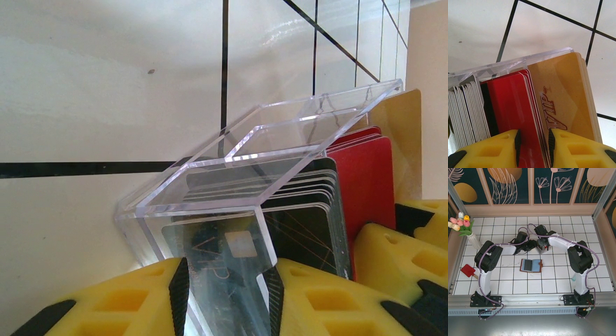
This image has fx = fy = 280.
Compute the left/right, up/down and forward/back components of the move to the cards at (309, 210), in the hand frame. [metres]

It's 0.023 m to the right, 0.026 m up and 0.003 m back.

